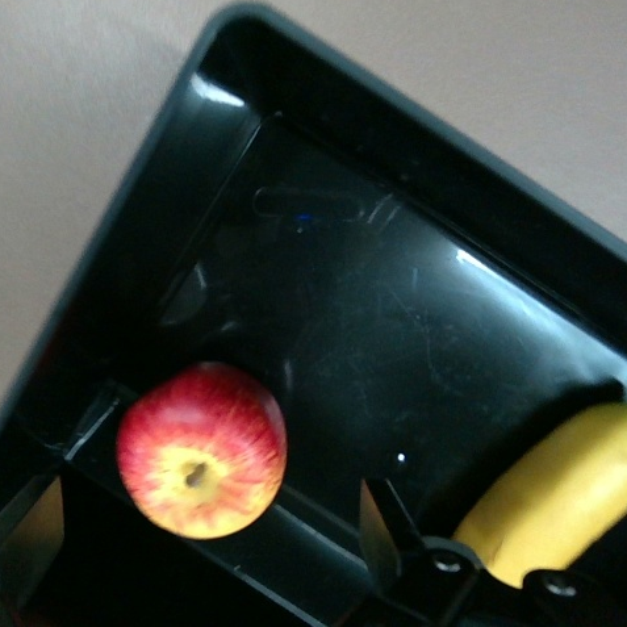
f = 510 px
**Suppose the arm on whichever side of the frame is closer handles the banana. Is that the right-side arm?
A: yes
B: no**
A

**Hit the banana from its right side, as seen in the image: would it move toward the picture's middle?
A: no
B: yes**
B

**Which side, left or right, should the arm veer to deliberately nudge the red-and-yellow apple?
A: left
B: right**
A

**If the wrist turned the camera away from the red-and-yellow apple, would it be turning left or right?
A: left
B: right**
B

